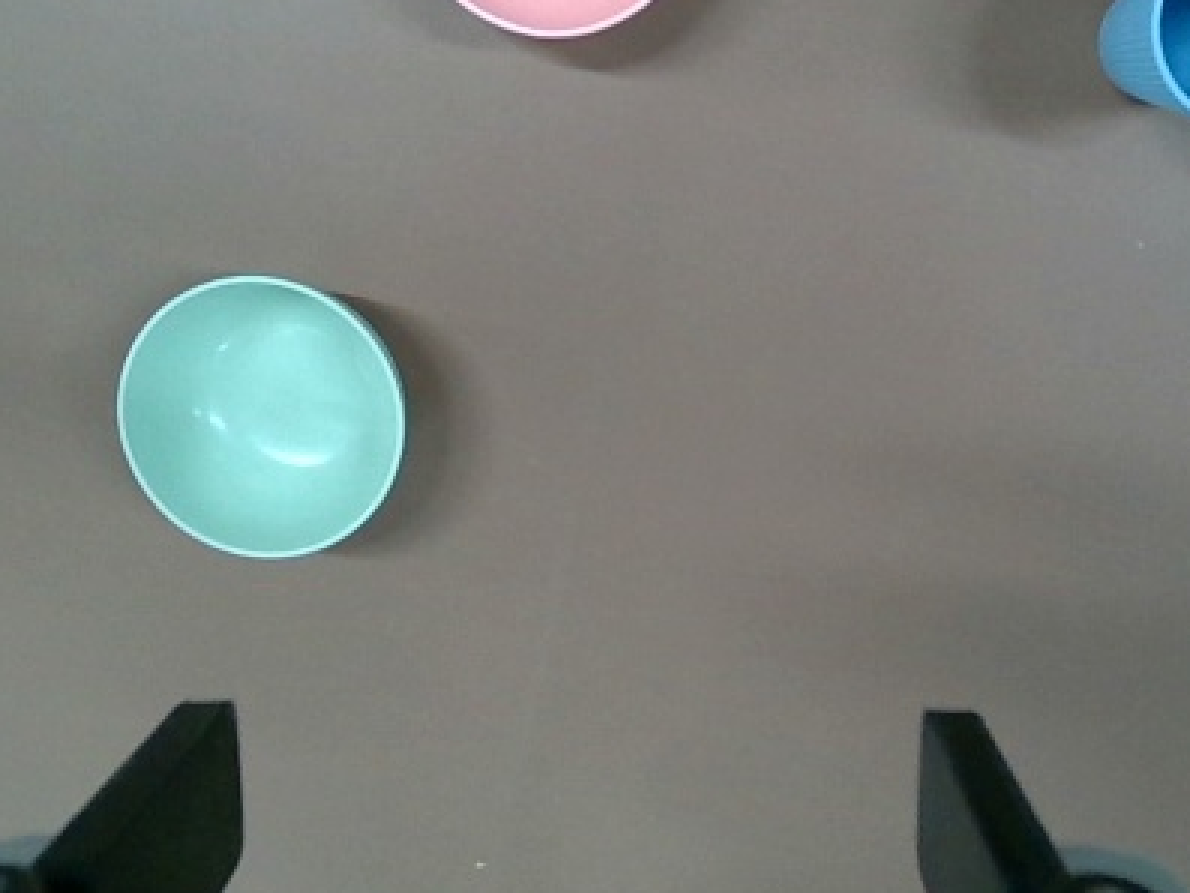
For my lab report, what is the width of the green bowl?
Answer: About 13.2 cm
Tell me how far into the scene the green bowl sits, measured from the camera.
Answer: About 58.6 cm
